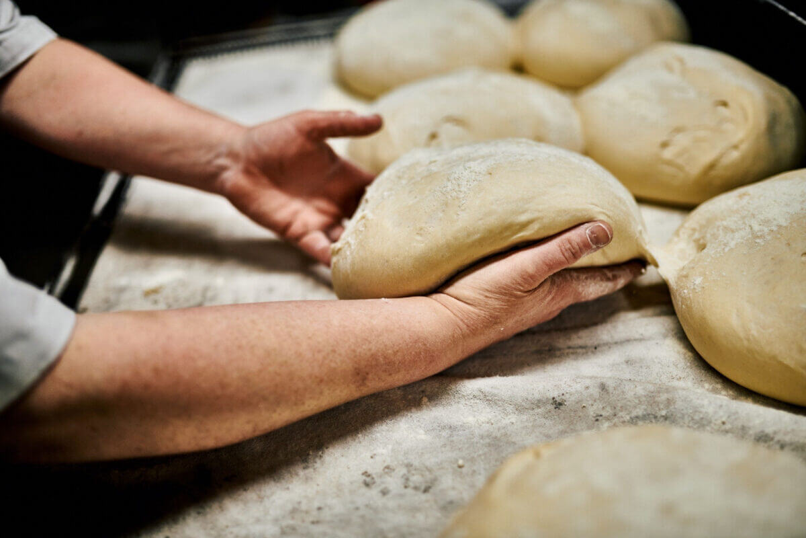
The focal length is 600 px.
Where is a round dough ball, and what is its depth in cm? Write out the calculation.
Pixel: (475, 214)
Endpoints: (334, 245), (622, 187)
Apparent size = √((622 - 334)² + (245 - 187)²) = 294 px
Actual size ≈ 25.0 cm
Distance from the camera = focal length × actual size / apparent size = 600 × 25.0 / 294 = 51.0 cm
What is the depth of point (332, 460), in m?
0.474
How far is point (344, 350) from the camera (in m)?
0.458
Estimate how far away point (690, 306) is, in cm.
49.3
